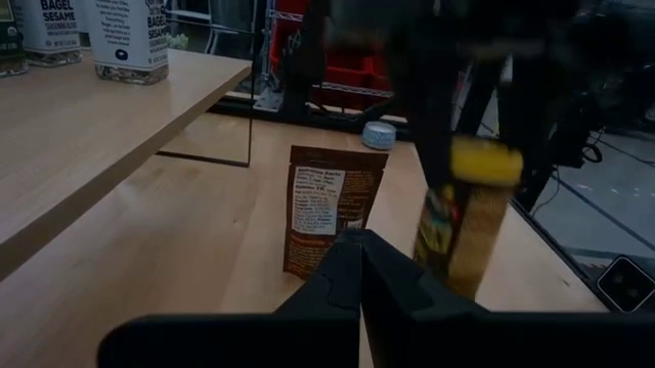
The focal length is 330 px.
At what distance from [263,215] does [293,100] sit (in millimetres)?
364

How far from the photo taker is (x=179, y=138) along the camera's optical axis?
0.542m

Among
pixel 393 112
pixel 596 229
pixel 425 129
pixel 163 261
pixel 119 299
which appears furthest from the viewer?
pixel 596 229

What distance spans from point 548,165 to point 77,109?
0.848 m

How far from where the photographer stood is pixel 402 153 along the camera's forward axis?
2.104 ft

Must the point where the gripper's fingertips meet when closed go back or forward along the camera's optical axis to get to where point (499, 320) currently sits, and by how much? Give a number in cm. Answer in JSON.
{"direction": "back", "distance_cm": 7.5}

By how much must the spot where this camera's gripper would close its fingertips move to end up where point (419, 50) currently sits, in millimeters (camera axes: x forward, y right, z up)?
(54, 34, 87)

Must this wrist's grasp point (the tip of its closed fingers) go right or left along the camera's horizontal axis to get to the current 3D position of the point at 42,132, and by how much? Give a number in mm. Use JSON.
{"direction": "left", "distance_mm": 154}

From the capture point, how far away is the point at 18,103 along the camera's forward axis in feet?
0.625

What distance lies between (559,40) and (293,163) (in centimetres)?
18.6

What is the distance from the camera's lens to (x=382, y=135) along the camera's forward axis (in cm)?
62.7

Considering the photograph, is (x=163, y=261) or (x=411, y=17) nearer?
(x=411, y=17)

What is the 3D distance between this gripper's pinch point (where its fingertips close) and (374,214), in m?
0.324

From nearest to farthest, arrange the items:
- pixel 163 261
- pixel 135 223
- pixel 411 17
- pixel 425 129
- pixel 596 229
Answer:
pixel 411 17
pixel 425 129
pixel 163 261
pixel 135 223
pixel 596 229

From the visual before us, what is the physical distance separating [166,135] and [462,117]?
2.096ft

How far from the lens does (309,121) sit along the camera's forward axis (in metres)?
0.689

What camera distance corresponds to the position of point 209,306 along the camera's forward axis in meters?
0.265

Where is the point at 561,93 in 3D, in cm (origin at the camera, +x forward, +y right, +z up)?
(18.1, 12.8, 5.2)

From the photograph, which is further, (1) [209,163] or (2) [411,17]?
(1) [209,163]

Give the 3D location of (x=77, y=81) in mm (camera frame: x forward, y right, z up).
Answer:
(245, -189, 79)

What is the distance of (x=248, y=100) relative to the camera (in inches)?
28.55

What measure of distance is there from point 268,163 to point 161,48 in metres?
0.258

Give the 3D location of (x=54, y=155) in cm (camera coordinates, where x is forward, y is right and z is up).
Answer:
(14.7, -12.3, 1.4)

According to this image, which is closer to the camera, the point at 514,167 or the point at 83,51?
the point at 514,167

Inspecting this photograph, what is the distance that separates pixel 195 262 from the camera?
305mm

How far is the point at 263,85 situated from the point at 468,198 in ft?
2.191

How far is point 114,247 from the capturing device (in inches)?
11.95
